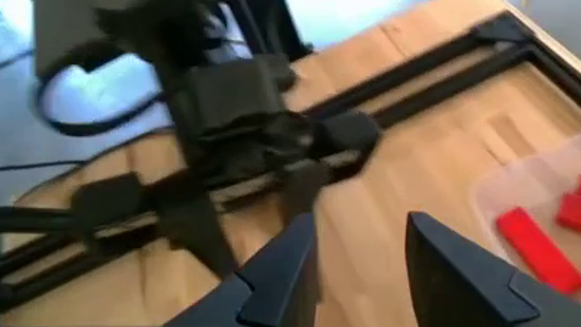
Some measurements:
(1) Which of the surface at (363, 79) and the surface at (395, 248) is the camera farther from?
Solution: the surface at (363, 79)
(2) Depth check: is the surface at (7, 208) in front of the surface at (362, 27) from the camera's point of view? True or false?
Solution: true
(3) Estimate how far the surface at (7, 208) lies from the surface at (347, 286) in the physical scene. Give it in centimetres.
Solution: 36.0 cm
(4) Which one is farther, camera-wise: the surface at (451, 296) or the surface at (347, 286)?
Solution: the surface at (347, 286)
